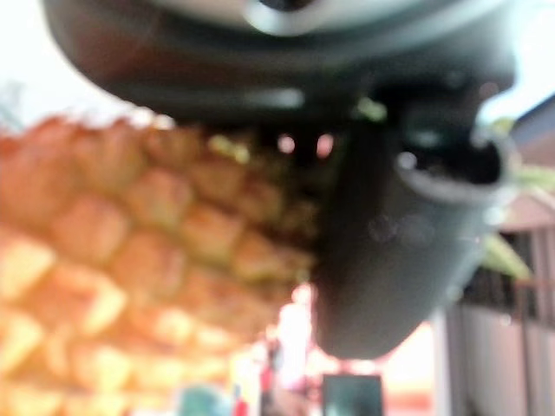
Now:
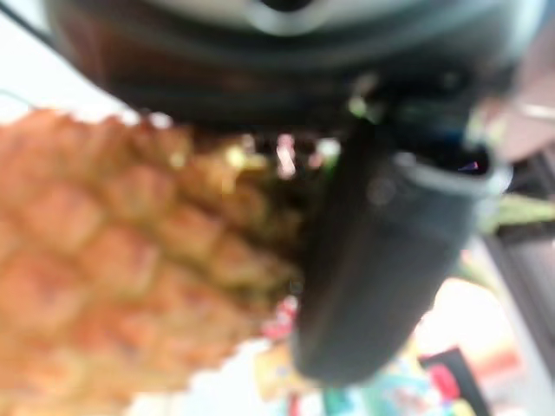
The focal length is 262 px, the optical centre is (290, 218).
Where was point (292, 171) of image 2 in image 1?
moved
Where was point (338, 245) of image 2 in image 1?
on the gripper
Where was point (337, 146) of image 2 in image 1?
moved
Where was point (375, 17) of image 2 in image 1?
on the gripper
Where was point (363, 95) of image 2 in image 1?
on the gripper
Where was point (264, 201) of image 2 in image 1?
moved
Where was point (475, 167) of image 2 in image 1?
on the gripper
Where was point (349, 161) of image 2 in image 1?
on the gripper
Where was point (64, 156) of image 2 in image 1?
moved
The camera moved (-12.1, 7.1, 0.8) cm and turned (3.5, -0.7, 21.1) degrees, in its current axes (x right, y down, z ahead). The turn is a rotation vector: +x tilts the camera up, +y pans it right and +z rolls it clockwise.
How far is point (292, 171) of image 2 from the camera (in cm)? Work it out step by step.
Same point in image 1: it moved, so can't triangulate
Estimated depth ≈ 9.8 cm
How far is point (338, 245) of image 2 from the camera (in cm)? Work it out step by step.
Same point in image 1: it moves with the camera, so can't triangulate
Estimated depth ≈ 6.3 cm
